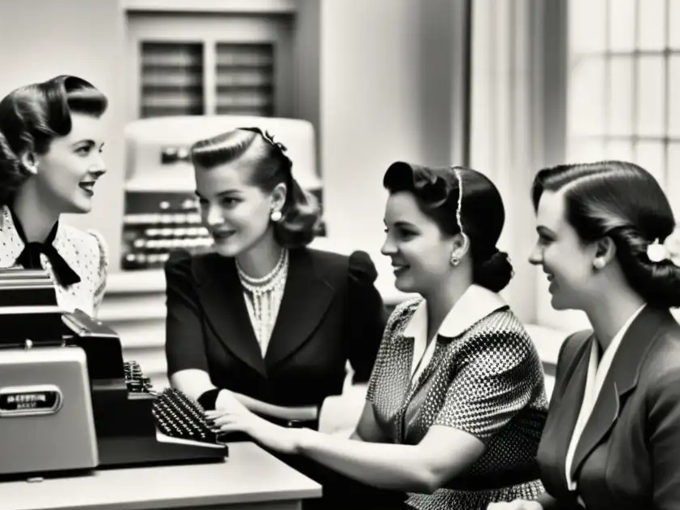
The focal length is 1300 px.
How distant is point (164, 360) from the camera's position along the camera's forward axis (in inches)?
187

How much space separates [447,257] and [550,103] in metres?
2.07

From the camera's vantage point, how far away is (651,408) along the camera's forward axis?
2169mm

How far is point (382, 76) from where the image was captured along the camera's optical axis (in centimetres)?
517

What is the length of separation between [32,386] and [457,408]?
2.86ft

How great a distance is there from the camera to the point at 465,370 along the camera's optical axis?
263 cm

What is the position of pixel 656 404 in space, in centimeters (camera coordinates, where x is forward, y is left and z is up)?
(215, -52, -25)

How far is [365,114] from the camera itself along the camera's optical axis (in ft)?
16.9

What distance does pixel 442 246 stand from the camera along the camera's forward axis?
8.97 feet

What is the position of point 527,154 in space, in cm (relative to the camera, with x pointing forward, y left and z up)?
(472, -68, 36)

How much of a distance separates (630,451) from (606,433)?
0.06 metres

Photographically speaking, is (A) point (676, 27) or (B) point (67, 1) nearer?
(A) point (676, 27)

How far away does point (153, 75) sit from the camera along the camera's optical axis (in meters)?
5.21

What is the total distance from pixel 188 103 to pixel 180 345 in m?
2.19

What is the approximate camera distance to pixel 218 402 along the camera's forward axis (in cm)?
287

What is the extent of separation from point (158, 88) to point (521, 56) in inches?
58.0

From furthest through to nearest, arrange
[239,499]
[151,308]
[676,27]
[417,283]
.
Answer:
1. [151,308]
2. [676,27]
3. [417,283]
4. [239,499]

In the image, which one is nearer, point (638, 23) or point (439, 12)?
point (638, 23)

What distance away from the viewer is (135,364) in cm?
278

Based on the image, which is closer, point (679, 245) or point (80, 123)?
point (679, 245)

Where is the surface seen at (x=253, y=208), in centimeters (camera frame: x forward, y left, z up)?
(318, 21, 11)

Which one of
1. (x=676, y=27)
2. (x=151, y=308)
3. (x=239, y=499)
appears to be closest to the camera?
(x=239, y=499)

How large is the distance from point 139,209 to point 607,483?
3.08m
